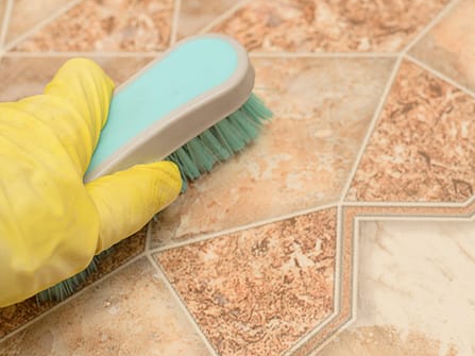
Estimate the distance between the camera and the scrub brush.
58.3 centimeters
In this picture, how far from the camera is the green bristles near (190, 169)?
62.2 centimeters
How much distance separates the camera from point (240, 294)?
59.0 centimeters
